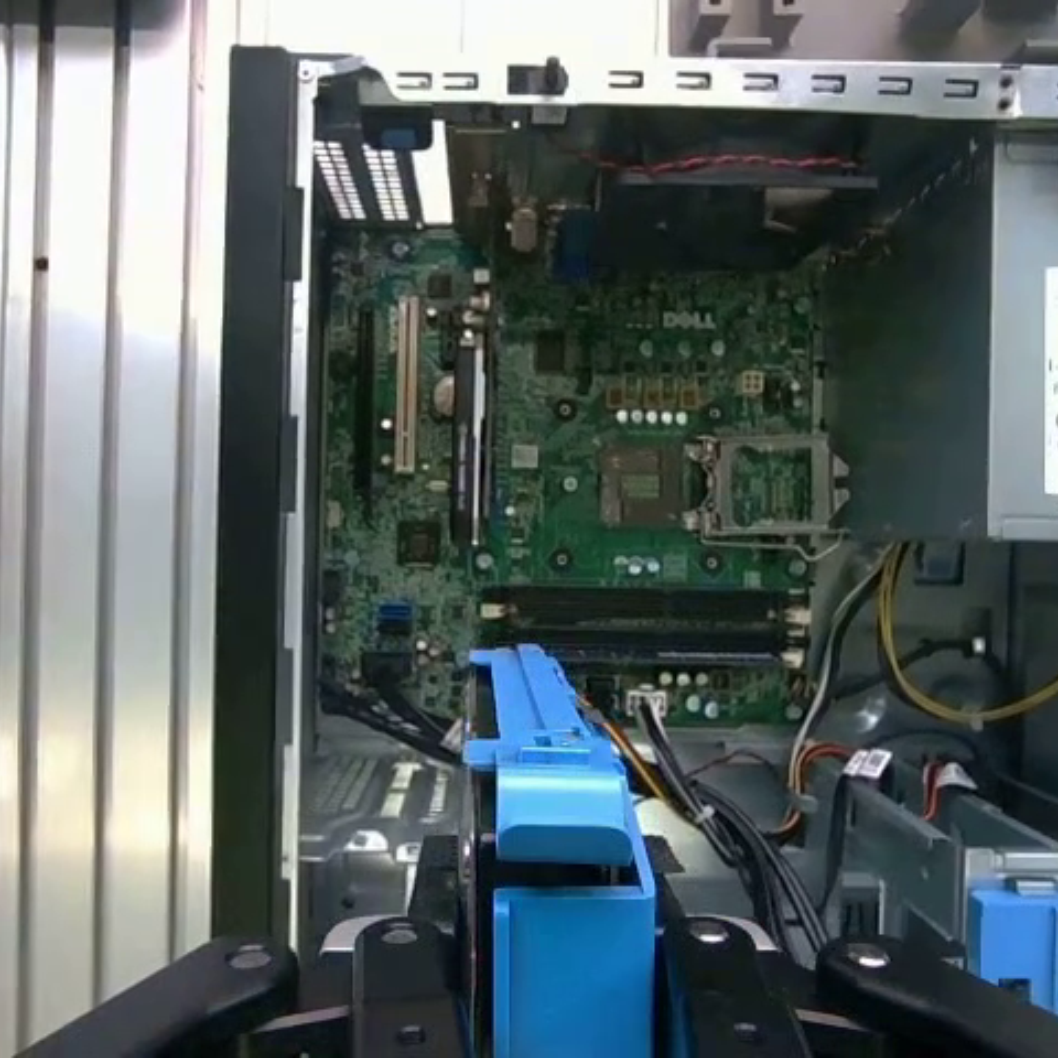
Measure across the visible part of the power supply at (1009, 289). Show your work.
Actual span ≈ 14.0 cm
Edges: (1009, 131), (1009, 538)
Apparent span = 538 − 131 = 407 px
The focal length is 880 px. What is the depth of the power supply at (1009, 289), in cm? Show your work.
Distance from the camera = focal length × actual span / apparent span = 880 × 14.0 / 407 = 30.3 cm
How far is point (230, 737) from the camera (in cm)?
28.2
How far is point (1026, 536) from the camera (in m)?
0.296
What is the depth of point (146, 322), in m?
0.463
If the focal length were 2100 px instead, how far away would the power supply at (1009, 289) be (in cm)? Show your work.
Distance from the camera = focal length × actual span / apparent span = 2100 × 14.0 / 407 = 72.2 cm
